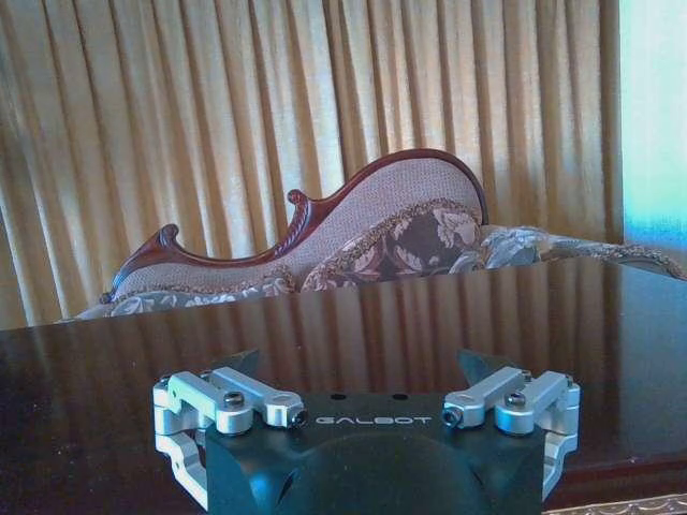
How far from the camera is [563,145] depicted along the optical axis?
92.65 inches

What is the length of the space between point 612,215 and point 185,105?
7.981 feet

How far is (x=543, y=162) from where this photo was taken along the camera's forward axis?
7.620 feet

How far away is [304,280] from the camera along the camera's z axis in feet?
5.57

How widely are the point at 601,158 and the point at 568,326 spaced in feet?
7.84

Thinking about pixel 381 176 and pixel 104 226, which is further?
pixel 104 226

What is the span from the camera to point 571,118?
233.8cm

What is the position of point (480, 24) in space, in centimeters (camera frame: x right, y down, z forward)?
(75.6, -126.1, 222.2)

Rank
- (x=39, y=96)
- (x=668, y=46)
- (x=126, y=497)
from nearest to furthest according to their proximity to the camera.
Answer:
(x=126, y=497) < (x=668, y=46) < (x=39, y=96)

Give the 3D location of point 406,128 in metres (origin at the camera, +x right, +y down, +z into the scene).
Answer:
(0.370, -0.723, 2.296)

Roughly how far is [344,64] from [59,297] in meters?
2.02

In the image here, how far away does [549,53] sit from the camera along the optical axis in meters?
2.26

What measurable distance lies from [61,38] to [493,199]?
7.989ft

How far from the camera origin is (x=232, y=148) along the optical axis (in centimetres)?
223.6

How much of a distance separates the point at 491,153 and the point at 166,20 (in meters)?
1.86

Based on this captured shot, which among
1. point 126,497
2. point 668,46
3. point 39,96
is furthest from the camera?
point 39,96

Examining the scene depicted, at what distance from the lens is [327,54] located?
215.3 cm

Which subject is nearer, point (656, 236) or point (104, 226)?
point (656, 236)

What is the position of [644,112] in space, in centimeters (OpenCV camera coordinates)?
(130.7, -63.3, 177.8)

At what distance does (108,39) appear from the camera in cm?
214.2

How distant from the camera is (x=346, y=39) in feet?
7.26

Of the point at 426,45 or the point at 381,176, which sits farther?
the point at 426,45

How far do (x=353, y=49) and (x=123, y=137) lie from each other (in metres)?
1.31
